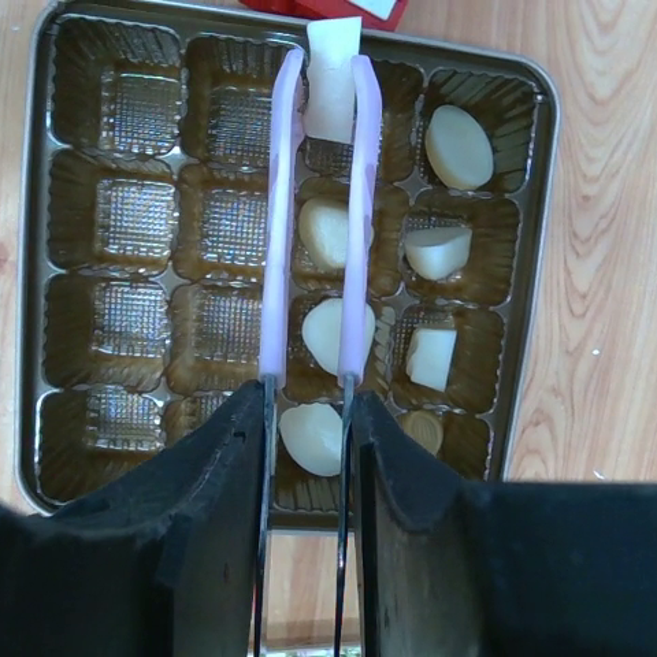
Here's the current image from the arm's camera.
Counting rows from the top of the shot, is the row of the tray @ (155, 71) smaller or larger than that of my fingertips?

smaller

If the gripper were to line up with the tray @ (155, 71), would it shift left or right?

left

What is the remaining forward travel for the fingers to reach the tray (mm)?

145 mm

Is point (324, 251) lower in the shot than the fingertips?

no

